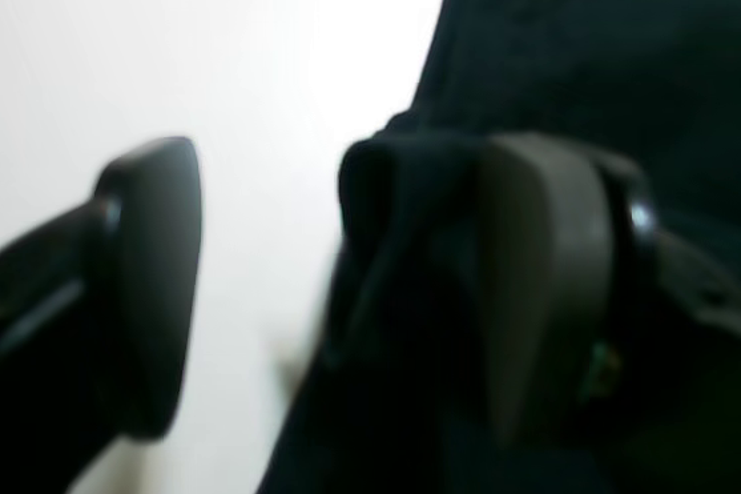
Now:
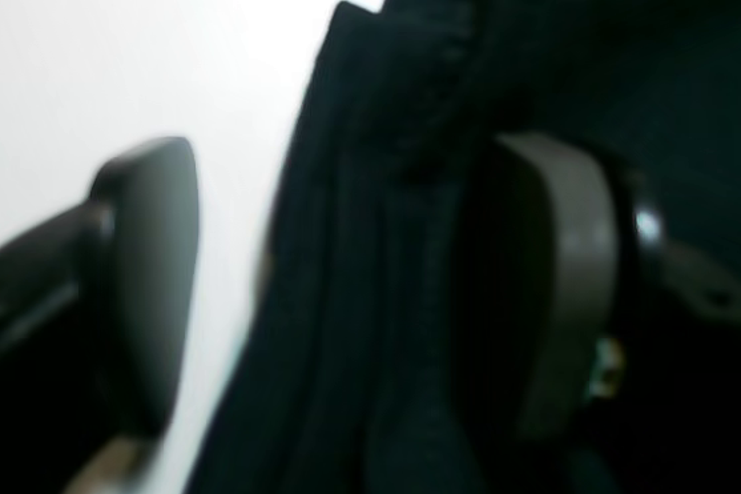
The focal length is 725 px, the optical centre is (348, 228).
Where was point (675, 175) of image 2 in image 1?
hidden
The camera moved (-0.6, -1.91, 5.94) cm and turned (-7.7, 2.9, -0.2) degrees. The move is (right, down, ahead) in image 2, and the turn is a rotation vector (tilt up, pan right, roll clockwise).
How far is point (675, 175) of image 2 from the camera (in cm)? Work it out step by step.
Match in image 1: hidden, so can't triangulate
Depth by eye ~ 12.0 cm
